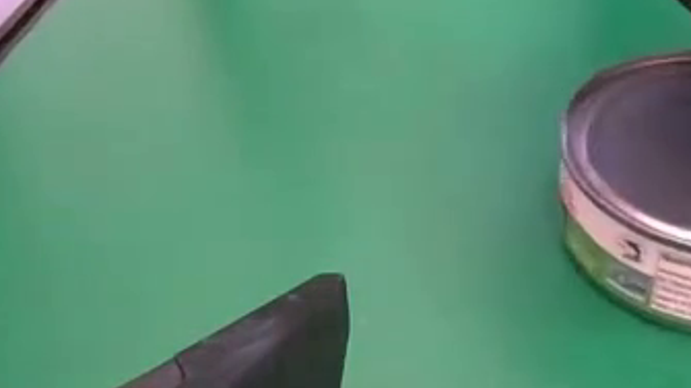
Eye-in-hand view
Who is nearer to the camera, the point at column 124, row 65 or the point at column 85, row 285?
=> The point at column 85, row 285
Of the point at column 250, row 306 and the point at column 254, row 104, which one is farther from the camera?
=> The point at column 254, row 104
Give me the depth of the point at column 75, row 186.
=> 24.6 centimetres
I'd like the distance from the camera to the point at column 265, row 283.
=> 19.7 centimetres
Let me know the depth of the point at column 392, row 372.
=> 16.6 centimetres
